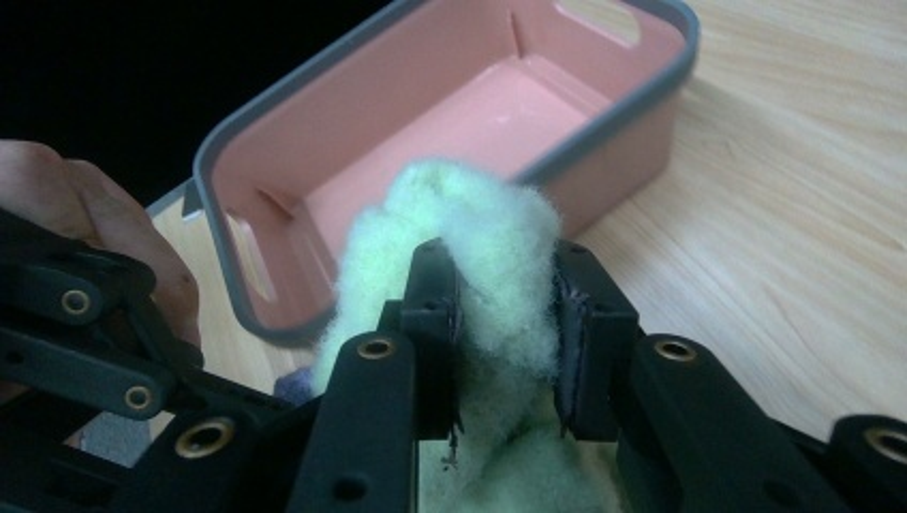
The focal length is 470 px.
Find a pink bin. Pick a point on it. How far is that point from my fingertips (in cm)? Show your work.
Where the fingertips would meet: at (489, 283), depth ~ 11.2 cm
Pink bin: at (488, 84), depth ~ 37.4 cm
Ahead = object depth - fingertip depth = 37.4 - 11.2 = 26.2 cm
Right of the fingertips ~ 2.0 cm
Down from the fingertips ~ -14.5 cm
Distance = sqrt(ahead**2 + right**2 + down**2) = sqrt(26.2**2 + 2.0**2 + (-14.5)**2) = 30.0 cm
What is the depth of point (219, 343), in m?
0.335
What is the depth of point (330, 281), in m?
0.326
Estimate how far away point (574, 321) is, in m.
0.080
